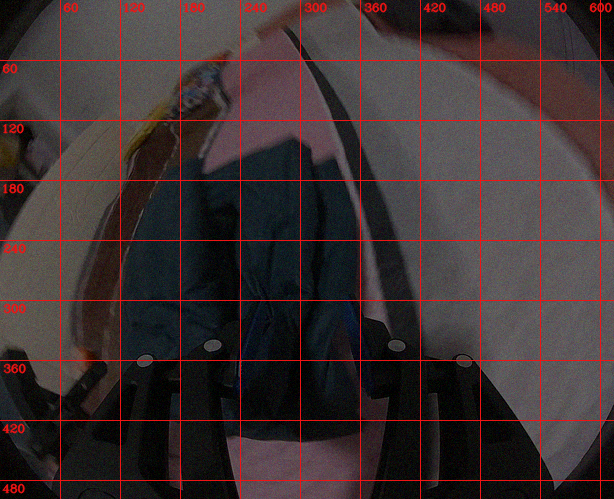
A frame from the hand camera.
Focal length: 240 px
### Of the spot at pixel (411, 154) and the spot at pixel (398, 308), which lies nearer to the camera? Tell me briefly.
Looks like the spot at pixel (398, 308).

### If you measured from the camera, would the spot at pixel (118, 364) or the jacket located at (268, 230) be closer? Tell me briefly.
The jacket located at (268, 230), I think.

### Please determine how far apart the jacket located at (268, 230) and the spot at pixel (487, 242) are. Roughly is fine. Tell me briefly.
Around 22 centimeters, point to point.

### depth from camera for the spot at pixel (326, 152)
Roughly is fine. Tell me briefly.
Depth: 35 centimeters.

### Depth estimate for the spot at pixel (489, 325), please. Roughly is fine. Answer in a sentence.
That's 16 centimeters.

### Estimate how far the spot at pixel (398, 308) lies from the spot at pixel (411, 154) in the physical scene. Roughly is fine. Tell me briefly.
About 20 centimeters apart.

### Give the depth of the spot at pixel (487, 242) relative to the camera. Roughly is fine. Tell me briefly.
Somewhere near 18 centimeters.

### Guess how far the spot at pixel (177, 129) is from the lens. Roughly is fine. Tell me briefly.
Maybe 94 centimeters.

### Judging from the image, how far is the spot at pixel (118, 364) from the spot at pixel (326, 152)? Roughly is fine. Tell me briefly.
63 centimeters or so.

